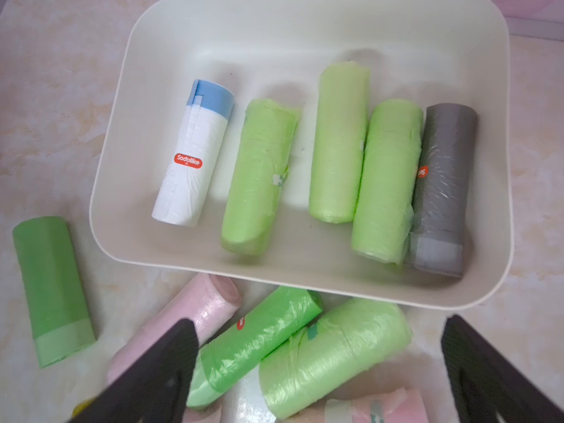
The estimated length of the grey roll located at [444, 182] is 14.5cm.
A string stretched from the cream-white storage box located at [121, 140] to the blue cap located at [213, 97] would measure 10.2cm.
